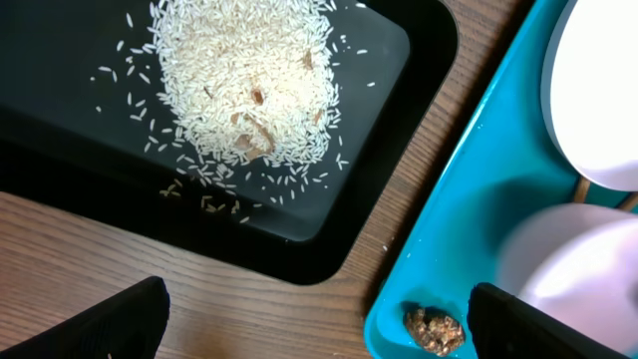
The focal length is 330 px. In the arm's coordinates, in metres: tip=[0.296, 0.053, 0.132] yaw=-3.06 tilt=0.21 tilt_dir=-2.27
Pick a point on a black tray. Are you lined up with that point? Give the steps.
Black tray: at (76, 166)
Going straight down, the gripper lands at: (289, 169)
Offset right in the picture ≈ -0.135 m
Offset up in the picture ≈ 0.008 m
Picture right, in the arm's axes = (cos(yaw), sin(yaw)) = (cos(-3.06), sin(-3.06)) = (-0.997, -0.082)
Picture up, in the arm's axes = (-sin(yaw), cos(yaw)) = (0.082, -0.997)
Move = offset right × picture right + offset up × picture up = -0.135 × (-0.997, -0.082) + 0.008 × (0.082, -0.997) = (0.135, 0.003) m
New position = tip + move = (0.296, 0.053) + (0.135, 0.003) = (0.431, 0.056) m
Distance to move = √(0.135² + 0.003²) = 0.135 m
Lined up (within 0.02 m)? 0.135 ≥ 0.02, so no
